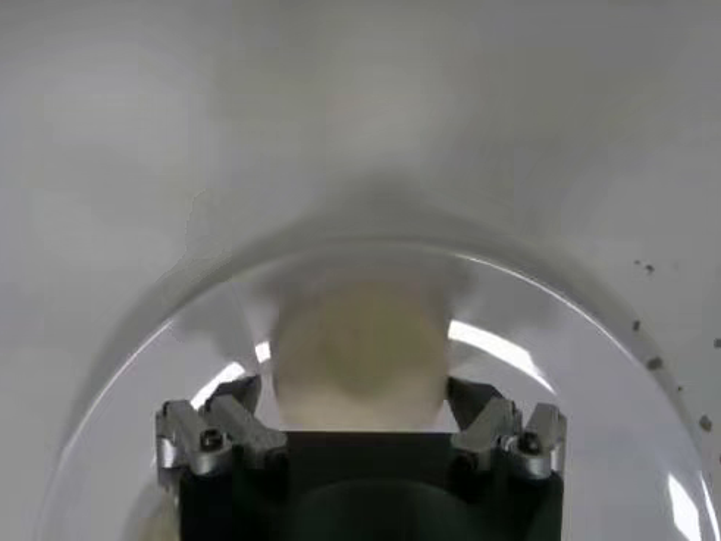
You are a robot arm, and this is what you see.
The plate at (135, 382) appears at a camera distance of 22 cm.
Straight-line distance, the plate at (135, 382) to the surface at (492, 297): 17 cm.
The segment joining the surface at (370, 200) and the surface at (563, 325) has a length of 11 cm.
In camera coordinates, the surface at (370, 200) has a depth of 24 cm.
